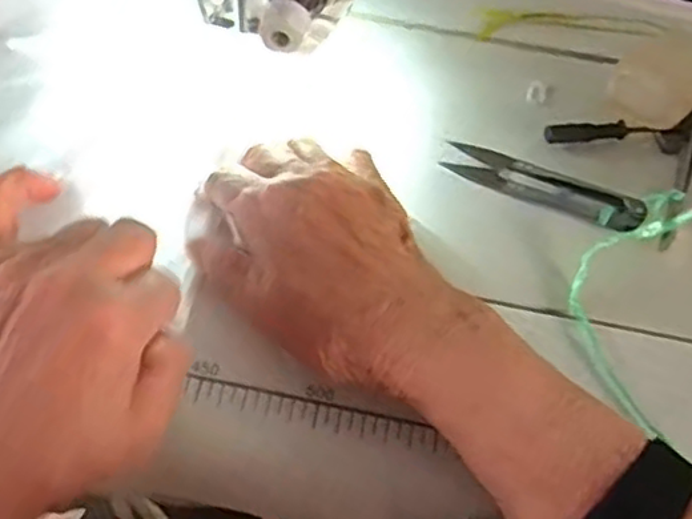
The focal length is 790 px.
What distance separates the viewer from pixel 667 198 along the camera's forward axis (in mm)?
388

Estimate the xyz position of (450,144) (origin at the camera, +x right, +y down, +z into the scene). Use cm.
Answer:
(5.4, -6.0, 41.2)

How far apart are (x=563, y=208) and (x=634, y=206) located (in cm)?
3.4

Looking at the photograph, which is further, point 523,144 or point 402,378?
point 523,144

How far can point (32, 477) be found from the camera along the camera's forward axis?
0.258 m

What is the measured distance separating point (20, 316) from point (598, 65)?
335 mm

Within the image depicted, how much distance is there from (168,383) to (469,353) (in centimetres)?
11.2

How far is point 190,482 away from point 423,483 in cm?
9.6

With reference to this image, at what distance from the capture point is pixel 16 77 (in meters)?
0.350

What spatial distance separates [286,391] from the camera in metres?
0.329

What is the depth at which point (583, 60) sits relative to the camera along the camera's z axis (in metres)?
0.450

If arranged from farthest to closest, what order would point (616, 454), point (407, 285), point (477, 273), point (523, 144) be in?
point (523, 144)
point (477, 273)
point (407, 285)
point (616, 454)

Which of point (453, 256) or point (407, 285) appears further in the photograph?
point (453, 256)

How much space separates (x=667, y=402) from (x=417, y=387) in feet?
0.428

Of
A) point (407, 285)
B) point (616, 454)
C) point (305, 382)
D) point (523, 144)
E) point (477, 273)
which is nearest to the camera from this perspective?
point (616, 454)

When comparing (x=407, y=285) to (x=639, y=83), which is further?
(x=639, y=83)

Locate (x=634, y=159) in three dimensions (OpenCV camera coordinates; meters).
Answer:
(0.150, -0.052, 0.417)

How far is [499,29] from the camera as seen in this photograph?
46.5cm

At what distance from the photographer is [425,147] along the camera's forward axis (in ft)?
1.343

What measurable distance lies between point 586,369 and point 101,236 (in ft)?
0.700

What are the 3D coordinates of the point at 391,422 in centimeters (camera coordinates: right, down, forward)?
(1.9, 6.8, 32.8)

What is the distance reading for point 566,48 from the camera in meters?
0.457

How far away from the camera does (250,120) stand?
40.4 centimetres
